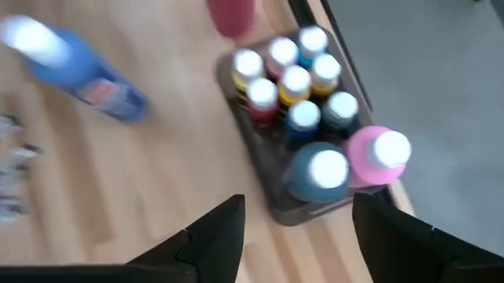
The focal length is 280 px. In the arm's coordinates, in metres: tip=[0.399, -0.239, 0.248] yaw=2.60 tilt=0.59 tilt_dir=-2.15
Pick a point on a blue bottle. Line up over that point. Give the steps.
Blue bottle: at (63, 63)
Going straight down, the gripper lands at: (281, 216)
Error right in the image: about -0.185 m
Error up in the image: about 0.119 m
Image right, in the arm's axes = (cos(yaw), sin(yaw)) = (cos(2.60), sin(2.60)) = (-0.857, 0.516)
Image up, in the arm's axes = (-sin(yaw), cos(yaw)) = (-0.516, -0.857)
Move = error right * image right + error up * image up = -0.185 * (-0.857, 0.516) + 0.119 * (-0.516, -0.857) = (0.097, -0.197) m
New position = tip + move = (0.399, -0.239) + (0.097, -0.197) = (0.496, -0.436) m
Length of the move = sqrt(0.097^2 + (-0.197)^2) = 0.220 m
Lined up before the move (within 0.02 m)? 0.220 >= 0.02, so no
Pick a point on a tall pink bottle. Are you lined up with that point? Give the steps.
Tall pink bottle: at (232, 14)
Going straight down, the gripper lands at: (281, 216)
Error right in the image: about -0.062 m
Error up in the image: about 0.241 m
Image right, in the arm's axes = (cos(yaw), sin(yaw)) = (cos(2.60), sin(2.60)) = (-0.857, 0.516)
Image up, in the arm's axes = (-sin(yaw), cos(yaw)) = (-0.516, -0.857)
Move = error right * image right + error up * image up = -0.062 * (-0.857, 0.516) + 0.241 * (-0.516, -0.857) = (-0.071, -0.239) m
New position = tip + move = (0.399, -0.239) + (-0.071, -0.239) = (0.328, -0.478) m
Length of the move = sqrt((-0.071)^2 + (-0.239)^2) = 0.249 m
Lined up (within 0.02 m)? 0.249 >= 0.02, so no
